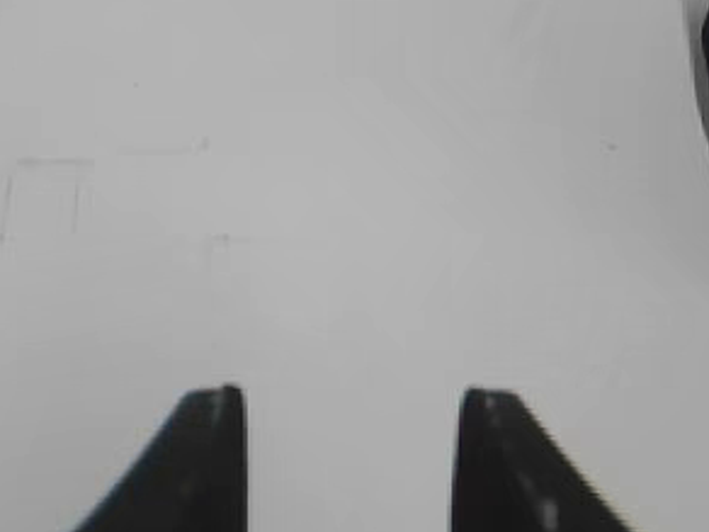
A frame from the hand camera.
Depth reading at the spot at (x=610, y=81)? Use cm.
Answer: 40.6 cm
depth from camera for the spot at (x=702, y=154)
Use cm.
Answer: 39.0 cm
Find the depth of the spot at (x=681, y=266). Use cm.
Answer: 36.5 cm
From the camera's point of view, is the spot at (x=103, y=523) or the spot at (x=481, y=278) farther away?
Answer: the spot at (x=481, y=278)
